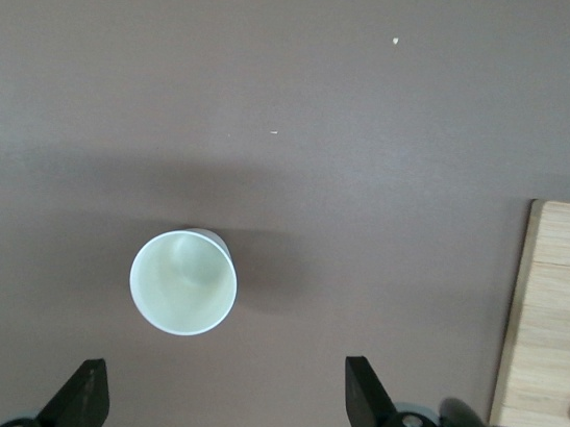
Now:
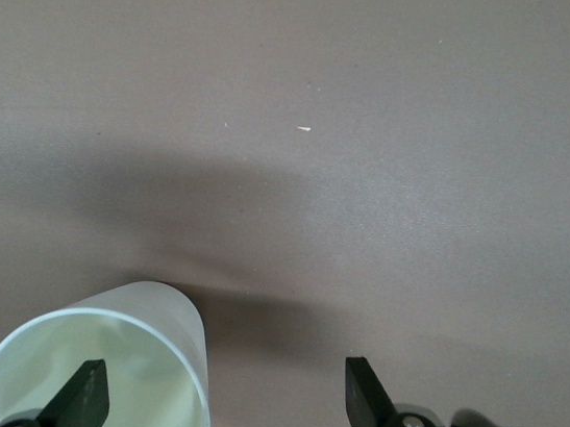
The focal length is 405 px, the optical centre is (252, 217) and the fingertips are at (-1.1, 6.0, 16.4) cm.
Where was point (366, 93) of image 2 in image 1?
[308, 108]
